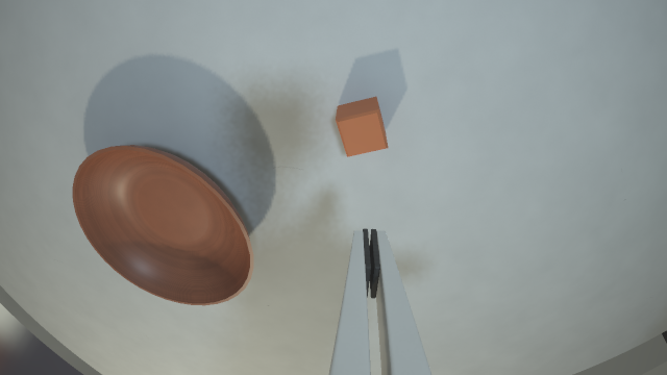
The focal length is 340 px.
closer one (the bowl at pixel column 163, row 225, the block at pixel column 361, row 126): The block.
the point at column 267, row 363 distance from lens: 44.3 centimeters.
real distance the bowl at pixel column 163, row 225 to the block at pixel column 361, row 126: 21.3 centimeters.
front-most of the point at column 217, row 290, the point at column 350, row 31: The point at column 350, row 31.
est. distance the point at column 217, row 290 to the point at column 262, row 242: 6.5 centimeters.
